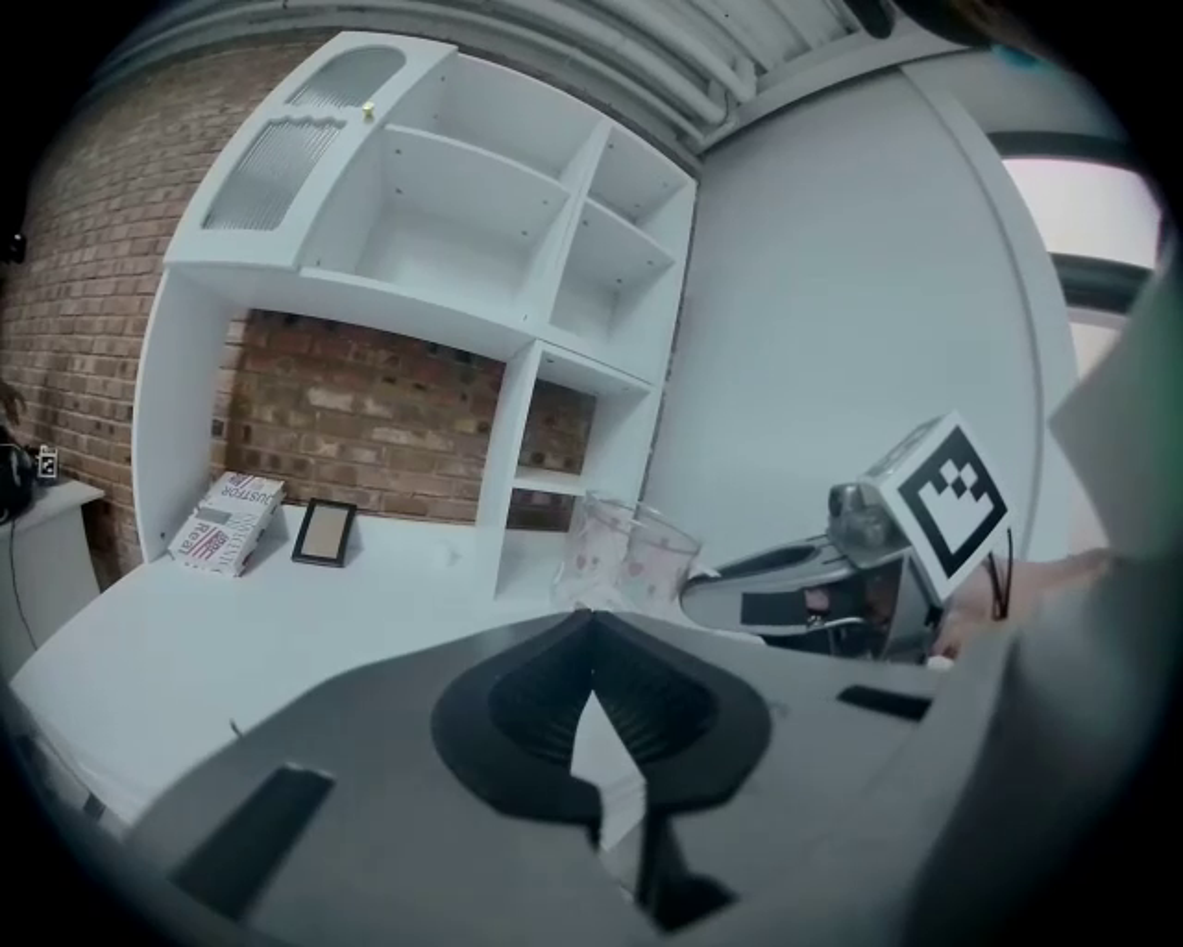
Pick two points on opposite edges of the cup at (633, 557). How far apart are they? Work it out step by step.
Actual size ≈ 8.0 cm
Endpoints: (564, 548), (692, 565)
Apparent size = sqrt((692 - 564)^2 + (565 - 548)^2) = 129 px
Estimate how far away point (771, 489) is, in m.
0.686
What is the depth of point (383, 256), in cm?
45.9
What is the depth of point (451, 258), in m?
0.538
